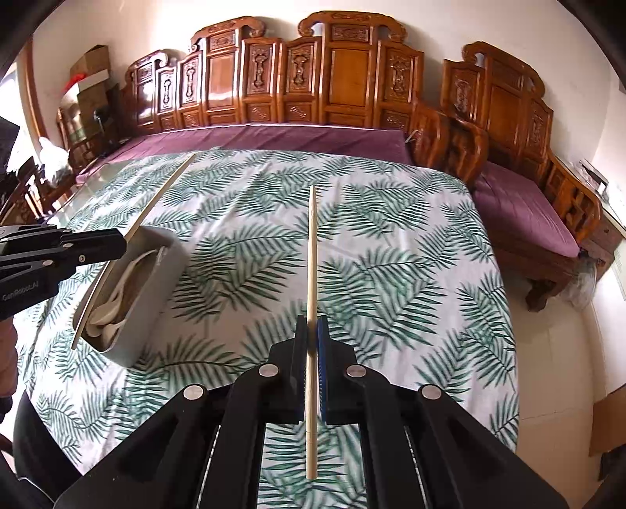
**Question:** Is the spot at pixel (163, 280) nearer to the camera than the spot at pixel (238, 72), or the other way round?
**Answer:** the spot at pixel (163, 280)

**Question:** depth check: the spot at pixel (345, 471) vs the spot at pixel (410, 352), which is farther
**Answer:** the spot at pixel (410, 352)

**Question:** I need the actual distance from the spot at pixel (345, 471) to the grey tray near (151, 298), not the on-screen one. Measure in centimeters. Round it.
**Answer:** ~30 cm

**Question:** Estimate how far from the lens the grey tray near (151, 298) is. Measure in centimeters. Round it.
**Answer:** ~26 cm

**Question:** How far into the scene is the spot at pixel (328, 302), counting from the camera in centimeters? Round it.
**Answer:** ~30 cm

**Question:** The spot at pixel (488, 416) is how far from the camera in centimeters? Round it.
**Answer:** ~19 cm

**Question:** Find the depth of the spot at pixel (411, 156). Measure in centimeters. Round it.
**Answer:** ~82 cm

